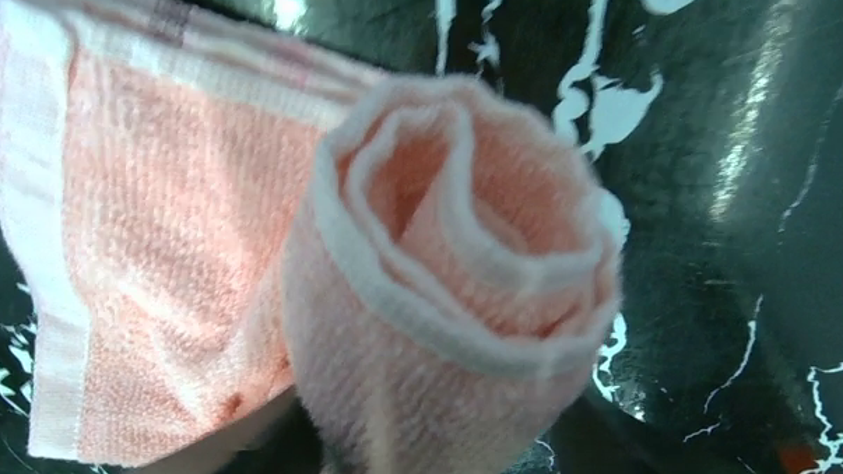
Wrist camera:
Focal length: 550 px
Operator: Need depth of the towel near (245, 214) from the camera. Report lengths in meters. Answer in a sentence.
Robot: I'd estimate 0.147 m.
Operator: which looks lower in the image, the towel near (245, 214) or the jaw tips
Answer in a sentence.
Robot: In the image, the jaw tips appear lower than the towel near (245, 214).
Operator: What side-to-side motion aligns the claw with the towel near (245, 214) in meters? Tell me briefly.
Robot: Roughly 0.052 m to the left for the towel near (245, 214).
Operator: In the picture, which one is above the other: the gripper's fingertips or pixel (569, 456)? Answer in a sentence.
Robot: In the picture, the gripper's fingertips are above pixel (569, 456).
